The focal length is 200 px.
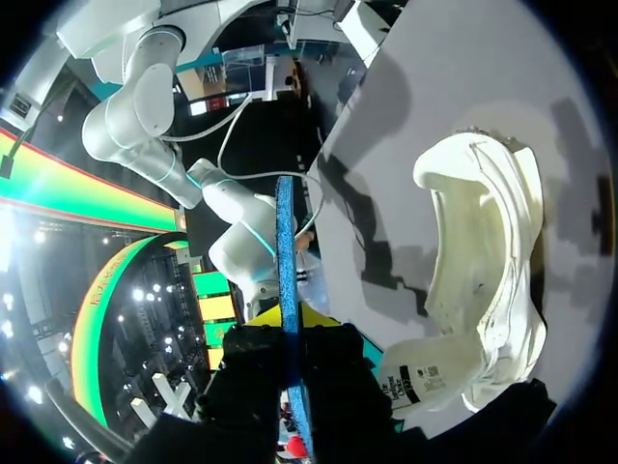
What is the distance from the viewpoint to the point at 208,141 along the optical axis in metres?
2.209

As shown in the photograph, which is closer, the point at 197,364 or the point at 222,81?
the point at 222,81

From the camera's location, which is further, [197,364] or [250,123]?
[197,364]

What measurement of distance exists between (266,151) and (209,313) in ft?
19.744

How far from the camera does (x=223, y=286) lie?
6415 mm

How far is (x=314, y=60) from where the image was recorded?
2.137 metres

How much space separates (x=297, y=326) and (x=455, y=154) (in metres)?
0.131

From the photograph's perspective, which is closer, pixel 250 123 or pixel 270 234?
pixel 270 234

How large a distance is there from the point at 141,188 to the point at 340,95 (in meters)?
6.226

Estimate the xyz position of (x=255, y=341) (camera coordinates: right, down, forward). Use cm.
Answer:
(-2.0, 5.0, 8.1)

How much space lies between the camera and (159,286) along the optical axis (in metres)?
5.065

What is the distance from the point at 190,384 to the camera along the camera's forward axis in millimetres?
4764

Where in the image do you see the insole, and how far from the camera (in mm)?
[286, 232], 99 mm

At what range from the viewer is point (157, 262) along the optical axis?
204.77 inches

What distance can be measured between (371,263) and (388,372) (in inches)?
14.04

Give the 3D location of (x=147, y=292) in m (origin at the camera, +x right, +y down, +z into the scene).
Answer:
(-4.356, 1.767, 4.427)

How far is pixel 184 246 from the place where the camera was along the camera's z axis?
6223 millimetres

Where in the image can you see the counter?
[463,77]

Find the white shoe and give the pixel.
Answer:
[502, 242]

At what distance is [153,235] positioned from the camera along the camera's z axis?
188.38 inches
